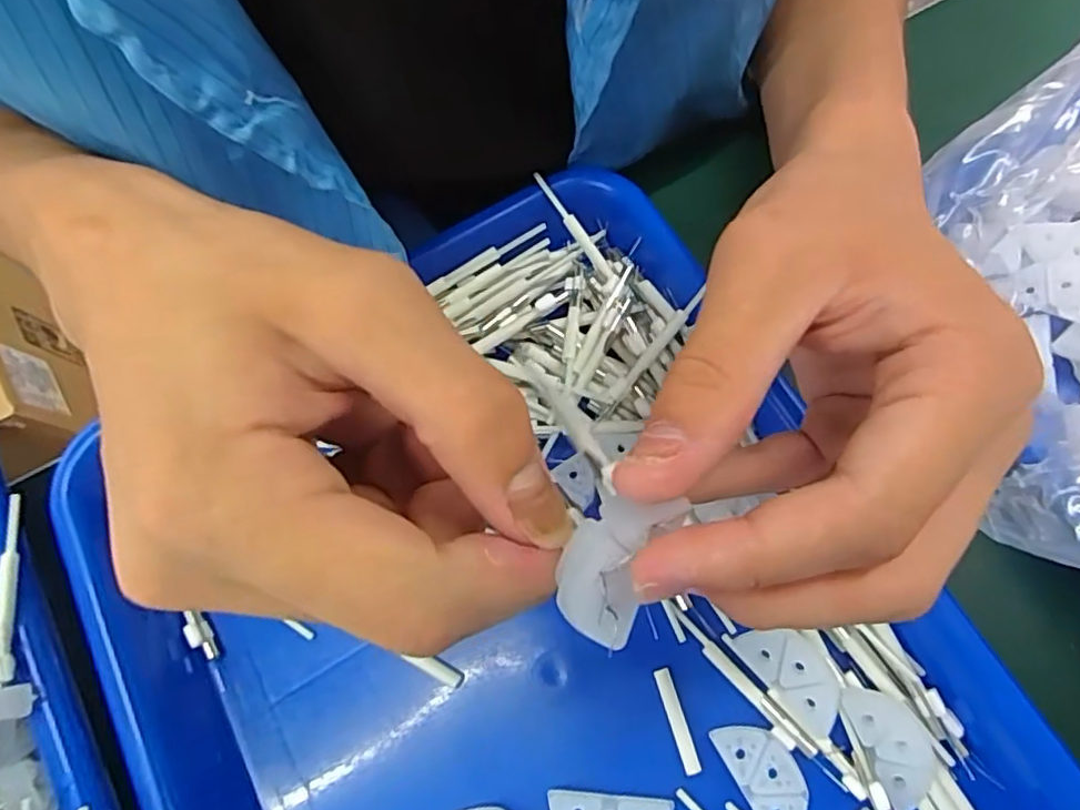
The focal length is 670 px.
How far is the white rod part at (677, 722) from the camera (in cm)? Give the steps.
Edge pixels: (659, 668), (695, 775)
Real size ≈ 3.8 cm
Size in pixels = √((695 - 659)² + (775 - 668)²) = 113 px
Depth = focal length · real size / size in pixels = 670 · 3.8 / 113 = 22.5 cm
